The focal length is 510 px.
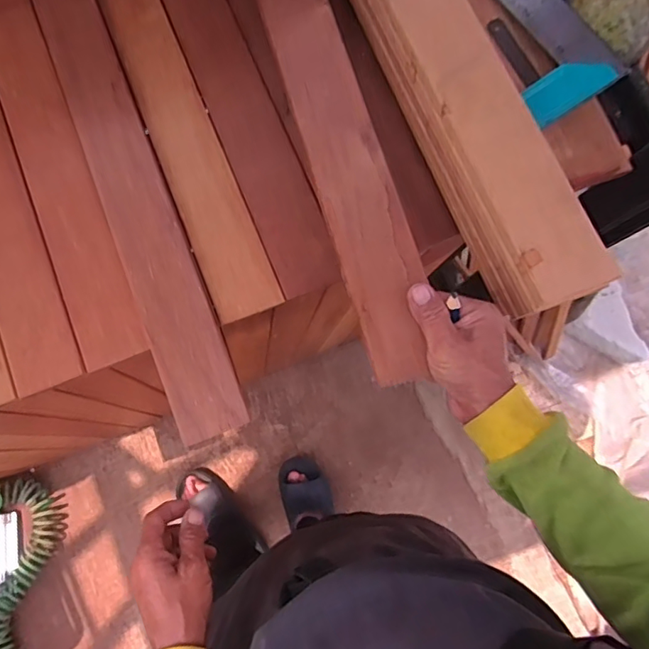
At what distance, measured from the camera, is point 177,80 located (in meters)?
0.53

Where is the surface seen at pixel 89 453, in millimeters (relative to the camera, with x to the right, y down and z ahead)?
(-594, 324, 1195)

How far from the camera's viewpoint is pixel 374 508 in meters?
1.25

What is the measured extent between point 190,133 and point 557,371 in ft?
3.82

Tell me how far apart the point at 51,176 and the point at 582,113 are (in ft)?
1.72

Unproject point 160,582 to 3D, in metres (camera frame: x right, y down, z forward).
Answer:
(-0.132, 0.205, 0.384)

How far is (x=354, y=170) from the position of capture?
0.45 metres

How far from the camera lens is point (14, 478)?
1122 mm

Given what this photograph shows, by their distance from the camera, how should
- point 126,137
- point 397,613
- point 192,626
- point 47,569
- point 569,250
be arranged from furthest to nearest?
point 47,569
point 126,137
point 569,250
point 192,626
point 397,613

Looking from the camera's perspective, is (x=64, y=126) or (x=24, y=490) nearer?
(x=64, y=126)

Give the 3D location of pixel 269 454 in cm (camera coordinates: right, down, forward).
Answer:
(-14.6, 32.6, 126.3)

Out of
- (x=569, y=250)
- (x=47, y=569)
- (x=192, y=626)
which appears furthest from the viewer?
(x=47, y=569)

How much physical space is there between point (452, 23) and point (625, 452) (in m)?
1.19

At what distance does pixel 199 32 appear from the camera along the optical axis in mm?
543

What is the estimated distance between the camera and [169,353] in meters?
0.45

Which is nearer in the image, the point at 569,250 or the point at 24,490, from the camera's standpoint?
the point at 569,250

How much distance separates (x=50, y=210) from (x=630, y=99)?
1.931 feet

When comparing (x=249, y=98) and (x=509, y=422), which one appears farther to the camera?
(x=249, y=98)

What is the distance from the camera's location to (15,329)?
1.465ft

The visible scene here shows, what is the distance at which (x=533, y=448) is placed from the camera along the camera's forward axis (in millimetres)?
385

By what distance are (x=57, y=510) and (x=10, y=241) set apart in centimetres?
93.2

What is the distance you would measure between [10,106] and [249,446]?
0.95 meters

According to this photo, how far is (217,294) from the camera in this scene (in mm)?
481
